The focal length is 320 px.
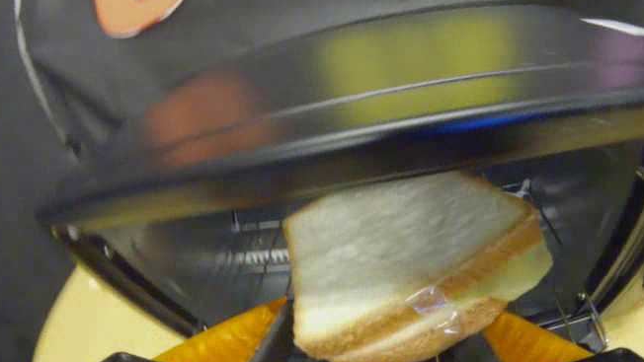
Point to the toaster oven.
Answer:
(405,86)

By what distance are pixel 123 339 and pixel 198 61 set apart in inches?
19.73

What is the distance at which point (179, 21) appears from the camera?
1.572 ft

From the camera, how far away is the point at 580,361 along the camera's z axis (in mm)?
57

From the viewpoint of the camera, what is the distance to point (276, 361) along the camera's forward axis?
4.33 inches

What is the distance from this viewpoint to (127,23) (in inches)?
19.18

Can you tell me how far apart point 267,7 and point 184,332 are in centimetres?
51.3

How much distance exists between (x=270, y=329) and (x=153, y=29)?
2.052ft

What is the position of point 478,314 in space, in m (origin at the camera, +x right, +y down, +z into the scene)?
(0.059, 0.060, 0.105)

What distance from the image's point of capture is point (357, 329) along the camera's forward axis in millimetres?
113

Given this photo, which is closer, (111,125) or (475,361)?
(475,361)

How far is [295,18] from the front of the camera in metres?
0.45

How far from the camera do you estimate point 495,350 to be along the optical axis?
8.6 cm

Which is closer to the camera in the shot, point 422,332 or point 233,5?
point 422,332

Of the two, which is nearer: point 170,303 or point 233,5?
point 170,303

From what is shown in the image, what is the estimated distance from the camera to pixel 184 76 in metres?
0.53

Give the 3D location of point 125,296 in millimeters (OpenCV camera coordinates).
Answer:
(-114, 72, 147)

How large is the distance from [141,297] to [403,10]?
19.91 inches
